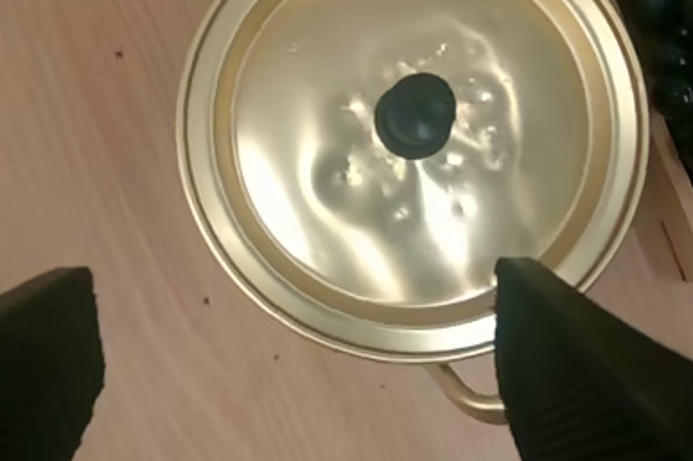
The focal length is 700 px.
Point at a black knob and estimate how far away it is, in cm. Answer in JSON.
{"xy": [417, 113], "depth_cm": 22.9}
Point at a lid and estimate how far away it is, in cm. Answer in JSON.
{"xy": [329, 162], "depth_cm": 25.5}
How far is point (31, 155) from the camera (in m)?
0.322
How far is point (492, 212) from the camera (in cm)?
25.4
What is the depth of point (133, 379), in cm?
31.0
